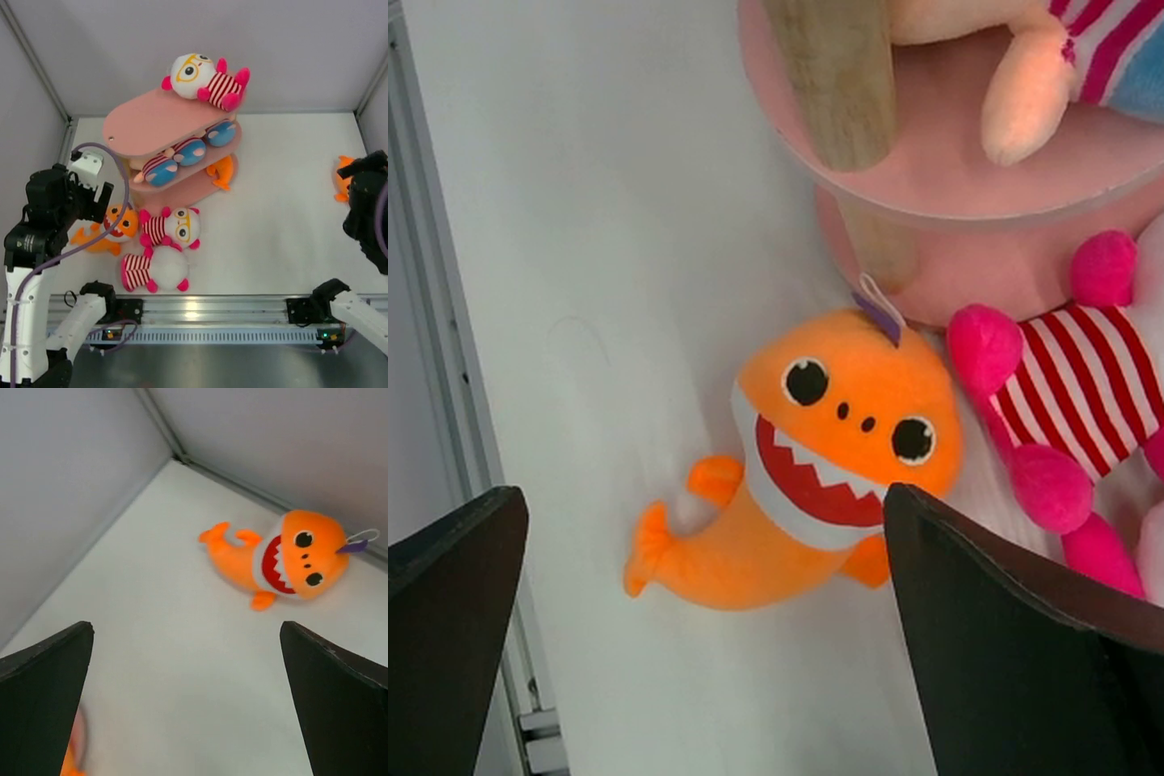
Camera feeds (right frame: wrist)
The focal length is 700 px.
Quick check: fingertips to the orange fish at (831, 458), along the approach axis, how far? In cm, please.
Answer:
11.6
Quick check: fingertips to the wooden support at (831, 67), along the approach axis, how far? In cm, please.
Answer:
10.3
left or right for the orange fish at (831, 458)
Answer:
right
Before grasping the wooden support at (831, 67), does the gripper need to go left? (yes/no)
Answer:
no
